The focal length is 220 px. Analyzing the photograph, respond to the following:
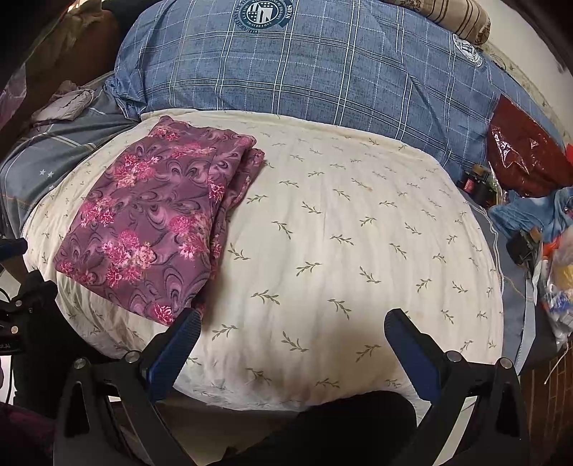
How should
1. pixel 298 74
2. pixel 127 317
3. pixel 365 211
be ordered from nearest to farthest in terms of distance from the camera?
pixel 127 317
pixel 365 211
pixel 298 74

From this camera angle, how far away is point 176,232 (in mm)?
188

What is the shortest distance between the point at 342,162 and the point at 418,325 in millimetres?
291

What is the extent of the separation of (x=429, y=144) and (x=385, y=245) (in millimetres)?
408

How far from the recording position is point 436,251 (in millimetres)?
254

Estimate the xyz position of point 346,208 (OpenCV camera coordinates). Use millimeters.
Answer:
(75, -45, 285)

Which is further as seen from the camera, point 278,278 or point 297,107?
point 297,107

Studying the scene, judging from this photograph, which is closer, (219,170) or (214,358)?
(214,358)

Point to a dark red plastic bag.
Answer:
(519, 158)

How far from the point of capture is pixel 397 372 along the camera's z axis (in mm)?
169

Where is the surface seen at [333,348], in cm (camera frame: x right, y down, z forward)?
(4.2, 10.3, 19.1)

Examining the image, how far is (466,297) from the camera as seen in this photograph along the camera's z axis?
21.2 centimetres

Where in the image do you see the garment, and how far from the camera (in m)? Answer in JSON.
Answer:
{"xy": [150, 222], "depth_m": 0.189}

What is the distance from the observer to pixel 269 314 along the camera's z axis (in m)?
0.202

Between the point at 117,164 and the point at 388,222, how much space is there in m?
0.397

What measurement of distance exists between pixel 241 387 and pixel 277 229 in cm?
17.9

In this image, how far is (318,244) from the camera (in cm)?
24.6

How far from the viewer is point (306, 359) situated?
18.7cm

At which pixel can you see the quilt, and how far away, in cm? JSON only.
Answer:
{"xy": [340, 233], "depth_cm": 25.8}

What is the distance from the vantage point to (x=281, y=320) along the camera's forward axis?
0.658 ft
